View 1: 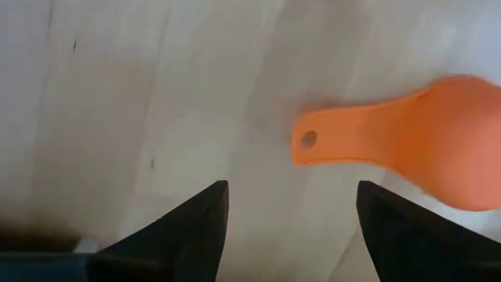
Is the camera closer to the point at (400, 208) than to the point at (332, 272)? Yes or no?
yes

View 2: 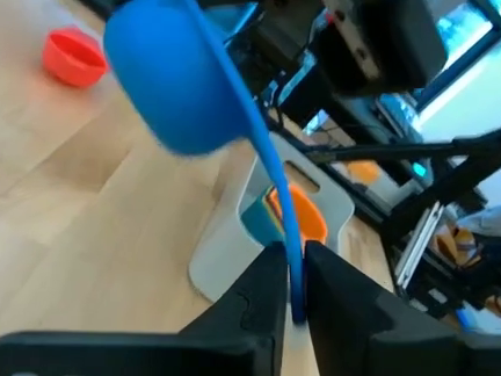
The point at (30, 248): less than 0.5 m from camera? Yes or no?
yes

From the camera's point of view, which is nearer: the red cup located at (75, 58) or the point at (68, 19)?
the red cup located at (75, 58)

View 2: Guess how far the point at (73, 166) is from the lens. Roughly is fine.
0.32 m

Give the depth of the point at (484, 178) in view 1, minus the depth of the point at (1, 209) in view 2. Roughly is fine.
-0.11 m

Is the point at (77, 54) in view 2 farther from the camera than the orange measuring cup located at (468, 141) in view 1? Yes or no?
yes

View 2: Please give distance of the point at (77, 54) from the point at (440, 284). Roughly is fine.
0.70 m

